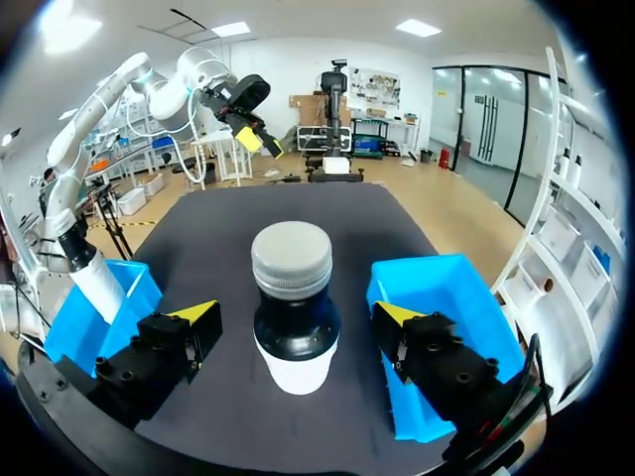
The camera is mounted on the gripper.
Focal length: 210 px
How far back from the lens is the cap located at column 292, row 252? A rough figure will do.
10 cm
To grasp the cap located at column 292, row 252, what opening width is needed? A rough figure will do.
4 cm
